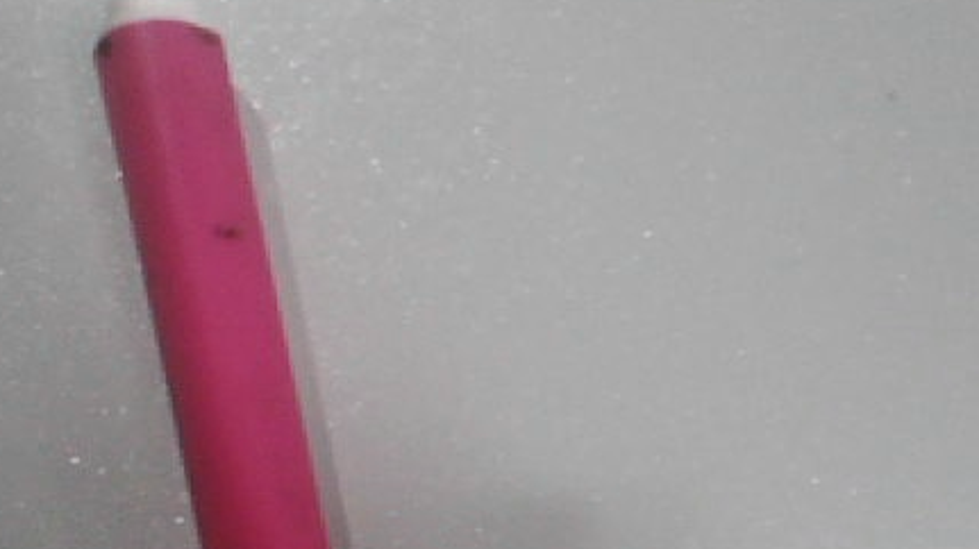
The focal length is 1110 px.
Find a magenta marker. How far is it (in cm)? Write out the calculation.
Location: (164, 64)
Edge pixels: (192, 495), (314, 469)
Span in pixels = sqrt((314 - 192)^2 + (495 - 469)^2) = 125 px
Actual span ≈ 1.5 cm
Depth = focal length * actual span / span in pixels = 1110 * 1.5 / 125 = 13.3 cm
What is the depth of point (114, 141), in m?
0.137
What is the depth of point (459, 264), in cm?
14.9
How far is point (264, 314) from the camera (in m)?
0.135
